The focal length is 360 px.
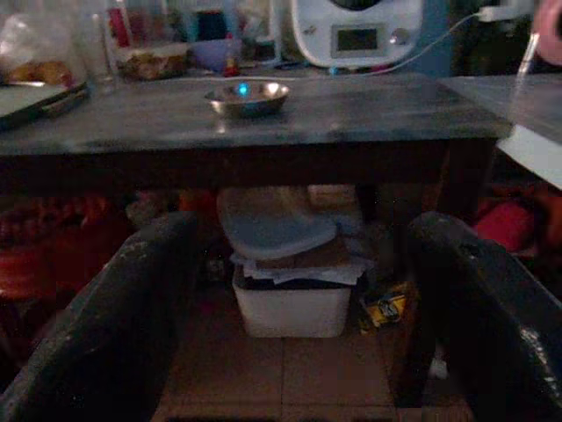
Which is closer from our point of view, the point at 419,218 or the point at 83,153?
the point at 419,218

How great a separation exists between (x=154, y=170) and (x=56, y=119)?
0.235 metres

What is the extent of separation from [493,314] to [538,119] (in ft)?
1.760

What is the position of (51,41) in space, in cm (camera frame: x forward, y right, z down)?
(73.3, -47.9, -34.7)

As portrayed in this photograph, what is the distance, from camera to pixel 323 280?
2.889 ft

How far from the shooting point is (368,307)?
991mm

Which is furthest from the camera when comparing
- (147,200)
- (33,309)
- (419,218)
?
(147,200)

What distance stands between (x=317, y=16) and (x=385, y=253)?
0.602 meters

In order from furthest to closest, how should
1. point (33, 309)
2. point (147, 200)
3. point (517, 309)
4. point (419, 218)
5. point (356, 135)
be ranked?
point (147, 200) → point (33, 309) → point (356, 135) → point (419, 218) → point (517, 309)

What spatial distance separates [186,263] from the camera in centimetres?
8.6

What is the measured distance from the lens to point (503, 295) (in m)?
0.064

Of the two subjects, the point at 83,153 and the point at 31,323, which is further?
the point at 31,323

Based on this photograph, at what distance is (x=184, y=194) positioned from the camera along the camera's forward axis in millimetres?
1037

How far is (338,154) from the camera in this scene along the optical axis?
46.7cm

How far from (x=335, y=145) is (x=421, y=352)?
1.652 feet

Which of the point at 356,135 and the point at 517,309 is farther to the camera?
the point at 356,135

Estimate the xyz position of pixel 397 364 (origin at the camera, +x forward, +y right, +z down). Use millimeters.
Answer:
(798, 252, 343)

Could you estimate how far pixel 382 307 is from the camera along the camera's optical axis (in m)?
0.982

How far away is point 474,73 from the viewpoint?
3.102 ft

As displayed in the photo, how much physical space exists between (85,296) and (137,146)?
0.443 metres

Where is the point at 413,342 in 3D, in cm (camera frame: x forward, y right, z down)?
(71.9, 25.9, 26.5)

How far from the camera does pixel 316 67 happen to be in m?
0.852

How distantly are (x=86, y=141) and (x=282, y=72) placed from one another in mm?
486
